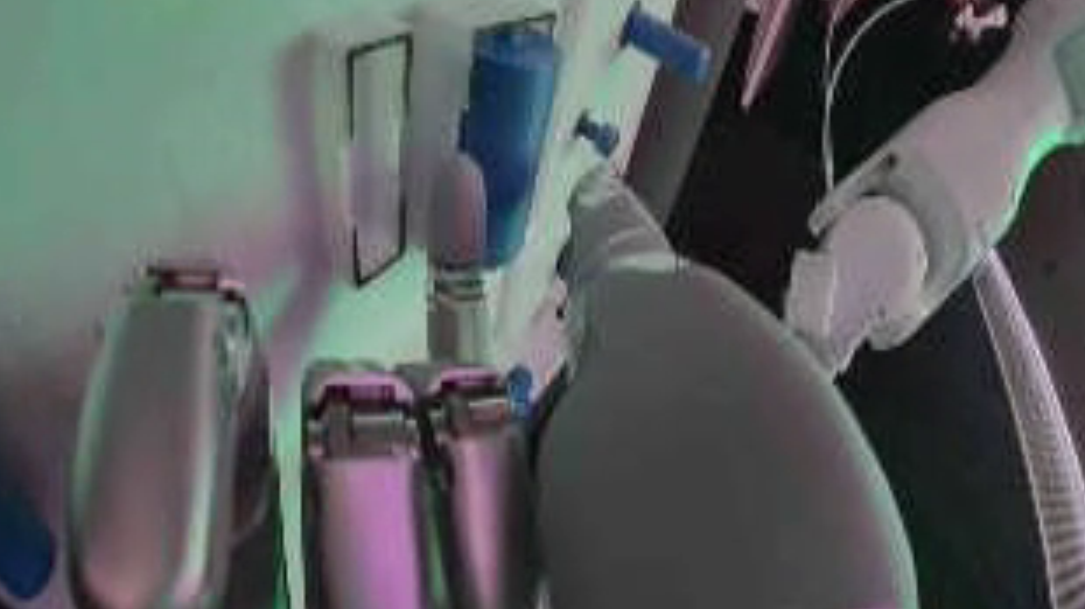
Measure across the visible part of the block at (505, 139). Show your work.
Actual size ≈ 2.4 cm
Edge pixels: (458, 132), (545, 146)
Size in the image = √((545 - 458)² + (146 - 132)²) = 88 px
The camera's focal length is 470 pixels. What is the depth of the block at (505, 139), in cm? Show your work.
Depth = focal length × actual size / size in the image = 470 × 2.4 / 88 = 12.8 cm
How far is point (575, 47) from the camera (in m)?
0.183
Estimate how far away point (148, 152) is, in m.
0.067
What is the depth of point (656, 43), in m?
0.207
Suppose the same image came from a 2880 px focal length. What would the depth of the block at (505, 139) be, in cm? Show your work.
Depth = focal length × actual size / size in the image = 2880 × 2.4 / 88 = 78.5 cm
